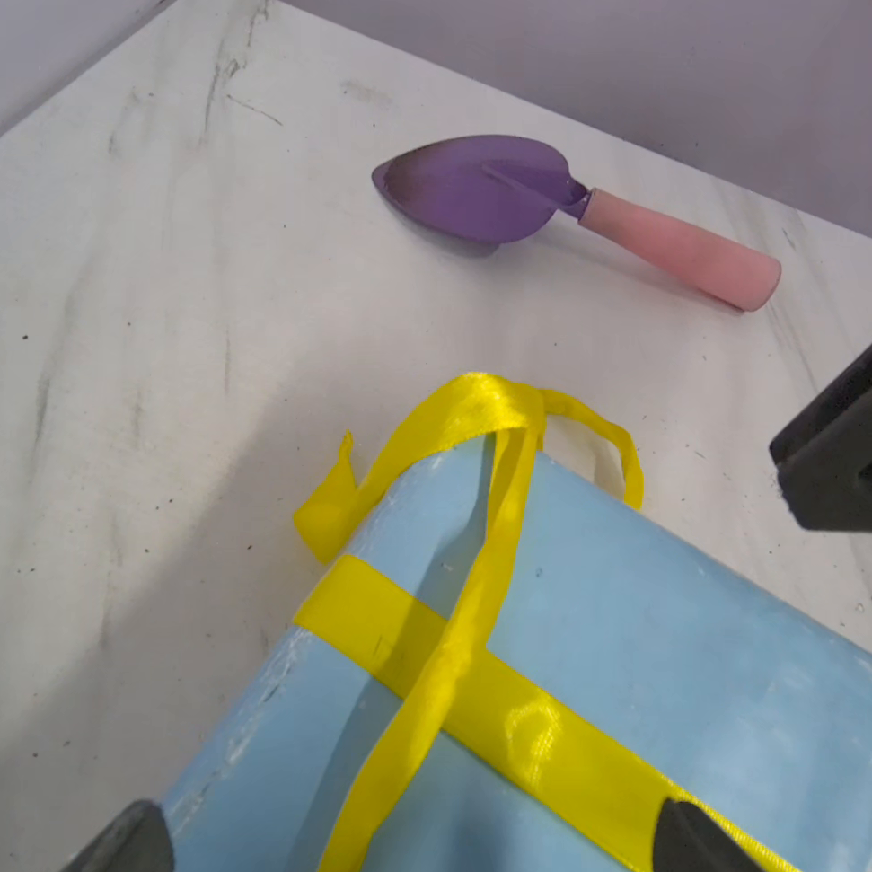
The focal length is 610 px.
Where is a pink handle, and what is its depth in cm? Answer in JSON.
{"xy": [698, 256], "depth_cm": 30.0}
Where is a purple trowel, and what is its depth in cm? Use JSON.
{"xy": [481, 189], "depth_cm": 30.1}
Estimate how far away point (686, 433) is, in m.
0.277
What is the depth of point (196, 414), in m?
0.247
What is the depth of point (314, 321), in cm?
27.7
